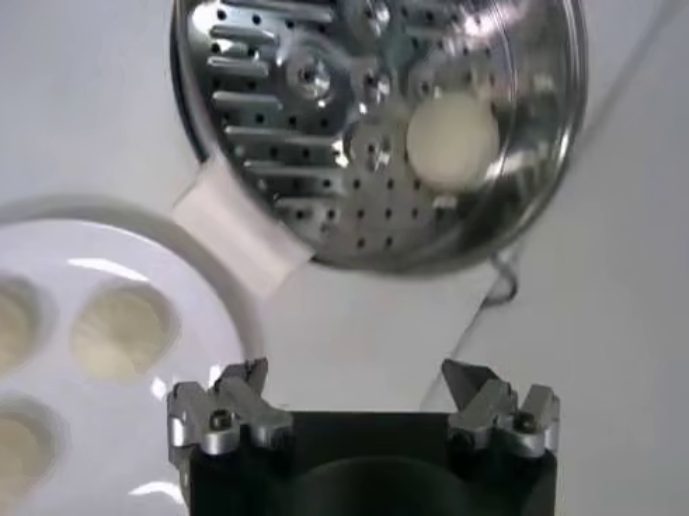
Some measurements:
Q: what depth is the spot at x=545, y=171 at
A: 33.6 cm.
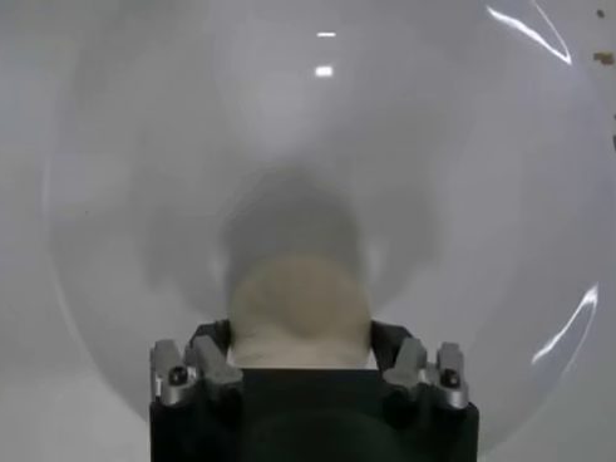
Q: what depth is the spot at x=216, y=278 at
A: 23.8 cm.
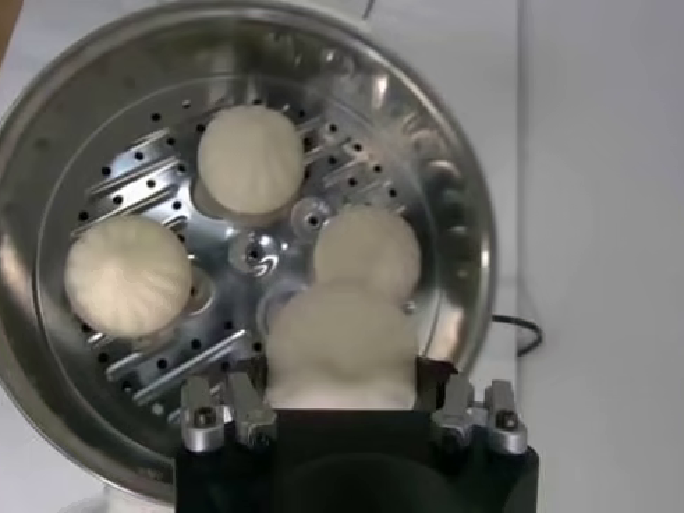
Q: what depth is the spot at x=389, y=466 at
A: 13.5 cm.
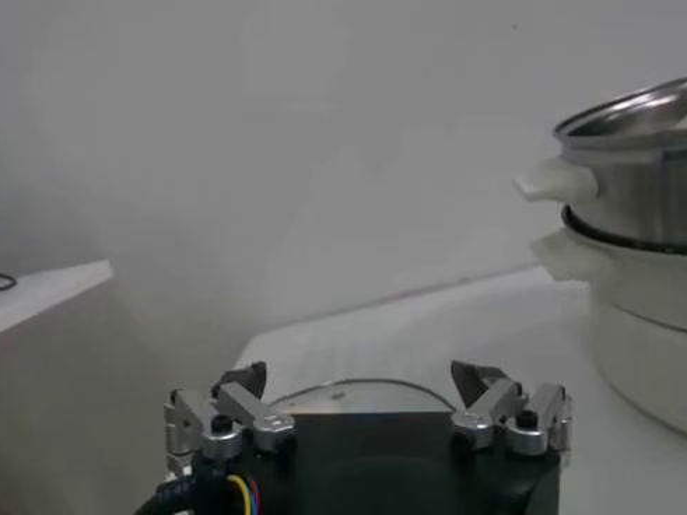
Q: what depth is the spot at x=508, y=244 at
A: 67.2 cm.
